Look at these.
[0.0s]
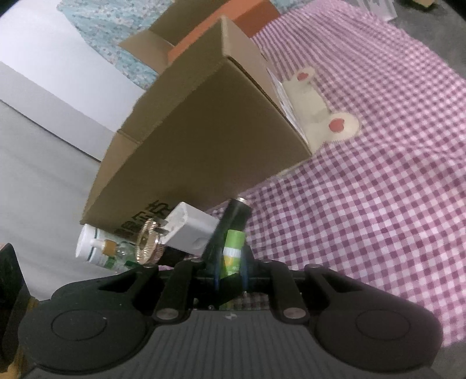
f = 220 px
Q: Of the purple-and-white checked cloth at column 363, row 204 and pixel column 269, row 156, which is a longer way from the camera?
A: Pixel column 269, row 156.
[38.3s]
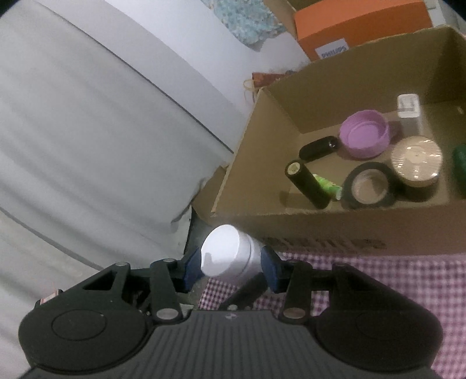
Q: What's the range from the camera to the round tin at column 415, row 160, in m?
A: 0.154 metres.
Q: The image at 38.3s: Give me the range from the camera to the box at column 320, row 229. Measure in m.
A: 0.160 metres.
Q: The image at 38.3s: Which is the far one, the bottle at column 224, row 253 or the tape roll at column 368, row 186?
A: The tape roll.
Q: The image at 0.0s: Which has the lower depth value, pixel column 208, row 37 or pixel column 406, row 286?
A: Pixel column 406, row 286.
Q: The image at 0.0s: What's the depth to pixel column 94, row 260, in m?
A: 0.246 metres.
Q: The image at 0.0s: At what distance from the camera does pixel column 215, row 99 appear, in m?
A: 0.133 metres.
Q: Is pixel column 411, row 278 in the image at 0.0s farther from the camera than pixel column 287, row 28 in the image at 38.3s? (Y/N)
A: N.
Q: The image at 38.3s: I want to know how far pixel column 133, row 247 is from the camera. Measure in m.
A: 1.007 metres.
